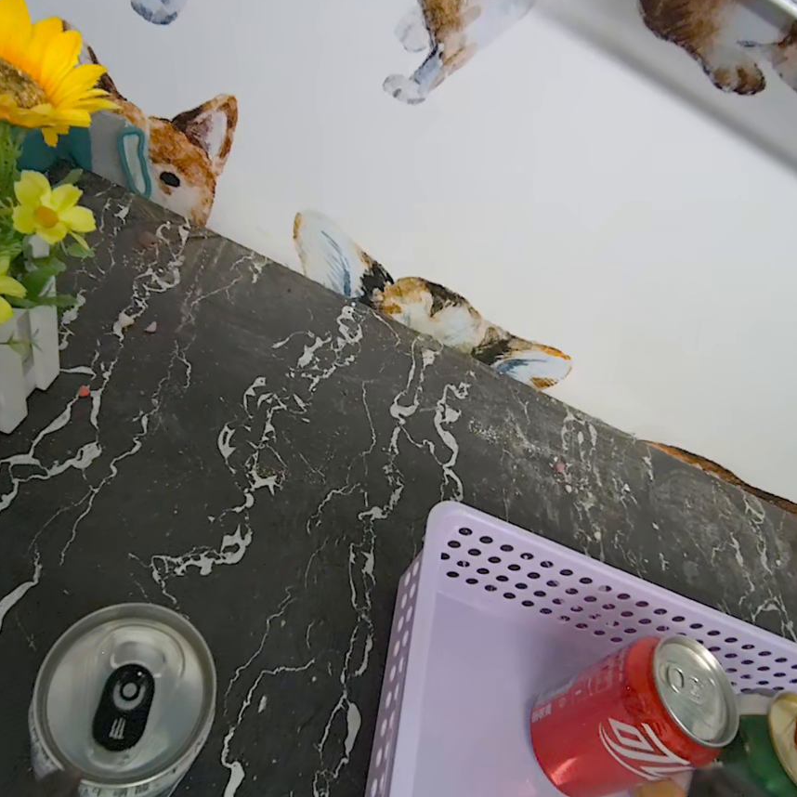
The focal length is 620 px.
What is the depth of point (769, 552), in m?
0.616
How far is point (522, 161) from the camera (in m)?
0.492
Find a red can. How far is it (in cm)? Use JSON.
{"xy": [640, 720], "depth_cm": 32.7}
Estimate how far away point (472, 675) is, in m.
0.407
